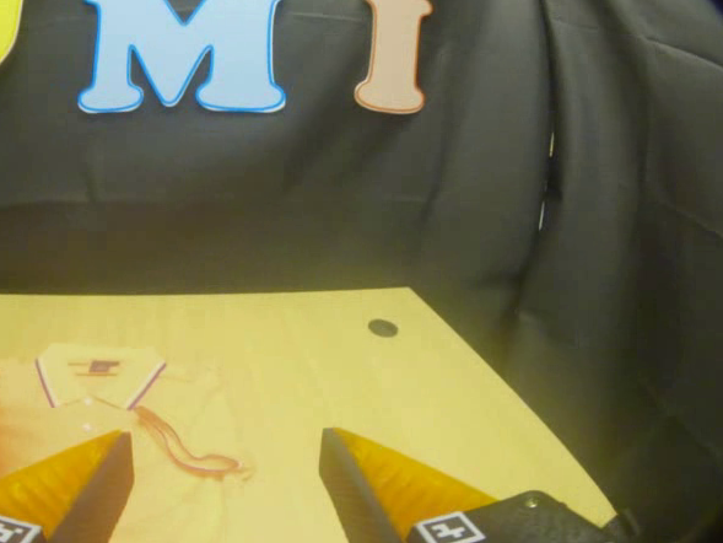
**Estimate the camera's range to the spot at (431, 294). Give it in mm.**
Approximately 837 mm.

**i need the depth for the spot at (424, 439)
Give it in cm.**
Approximately 44.9 cm.

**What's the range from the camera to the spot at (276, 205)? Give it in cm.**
Approximately 66.8 cm.

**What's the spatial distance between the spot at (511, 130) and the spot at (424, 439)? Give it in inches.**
Approximately 26.0 in.

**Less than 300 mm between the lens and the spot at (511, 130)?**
No.

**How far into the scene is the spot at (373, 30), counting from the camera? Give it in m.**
Approximately 0.596 m.

